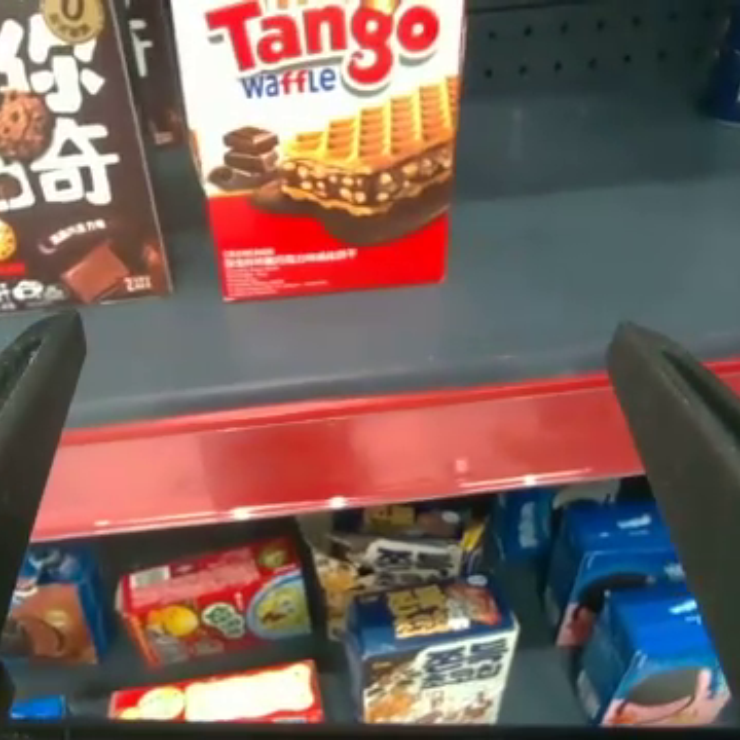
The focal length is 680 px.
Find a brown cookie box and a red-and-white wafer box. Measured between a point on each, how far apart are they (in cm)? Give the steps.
Brown cookie box: pixel (13, 153), depth ≈ 25.4 cm
Red-and-white wafer box: pixel (331, 134), depth ≈ 25.2 cm
Offset in the image plane ≈ 12.0 cm
Depth offset = 25.4 - 25.2 = 0.2 cm
Distance = sqrt(offset in the image plane^2 + depth offset^2) = sqrt(12.0^2 + 0.2^2) = 12.0 cm
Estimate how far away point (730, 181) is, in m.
0.356
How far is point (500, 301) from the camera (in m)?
0.285
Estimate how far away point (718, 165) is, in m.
0.372
